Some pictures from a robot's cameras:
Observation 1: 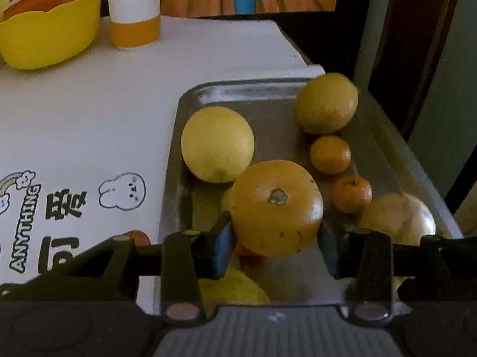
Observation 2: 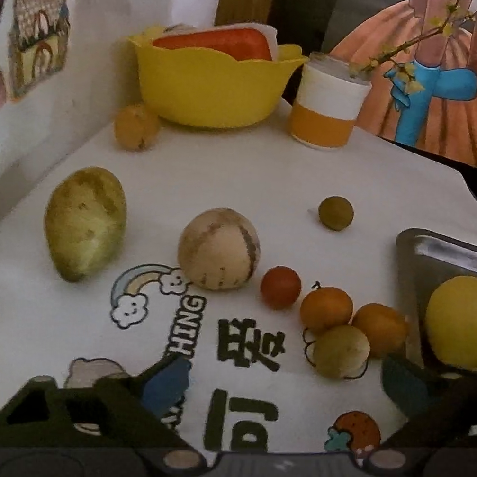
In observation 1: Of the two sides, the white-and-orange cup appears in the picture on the left.
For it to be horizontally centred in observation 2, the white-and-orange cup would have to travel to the left.
